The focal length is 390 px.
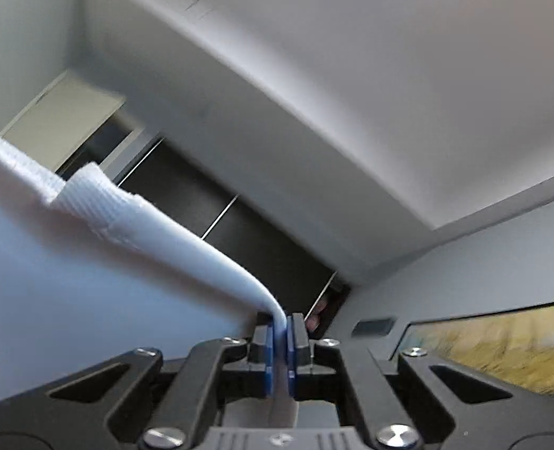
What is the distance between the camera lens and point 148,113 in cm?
268.9

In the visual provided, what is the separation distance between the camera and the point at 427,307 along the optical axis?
5.911ft

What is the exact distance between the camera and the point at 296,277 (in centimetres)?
281.5

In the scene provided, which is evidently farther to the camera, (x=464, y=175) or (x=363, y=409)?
(x=464, y=175)

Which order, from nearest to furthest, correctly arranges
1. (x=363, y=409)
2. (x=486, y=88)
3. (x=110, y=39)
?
(x=363, y=409) < (x=486, y=88) < (x=110, y=39)

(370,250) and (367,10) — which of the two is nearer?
(367,10)

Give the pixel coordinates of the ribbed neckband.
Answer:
(98,195)

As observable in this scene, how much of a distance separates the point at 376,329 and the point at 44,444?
223.1cm

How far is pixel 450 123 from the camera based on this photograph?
179.5cm

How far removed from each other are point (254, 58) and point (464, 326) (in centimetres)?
170.2

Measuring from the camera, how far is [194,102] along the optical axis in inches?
98.22

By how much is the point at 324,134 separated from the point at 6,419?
208.5 cm

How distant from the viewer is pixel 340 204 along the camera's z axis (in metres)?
2.490

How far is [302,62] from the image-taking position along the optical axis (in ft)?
6.666

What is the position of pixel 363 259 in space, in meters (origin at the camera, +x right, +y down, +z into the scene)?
(0.639, 0.254, 2.853)

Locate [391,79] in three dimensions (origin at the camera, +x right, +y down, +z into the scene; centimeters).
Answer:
(56.6, -71.9, 180.0)

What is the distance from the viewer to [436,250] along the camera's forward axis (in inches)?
84.26

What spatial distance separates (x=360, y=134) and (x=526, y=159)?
913 millimetres
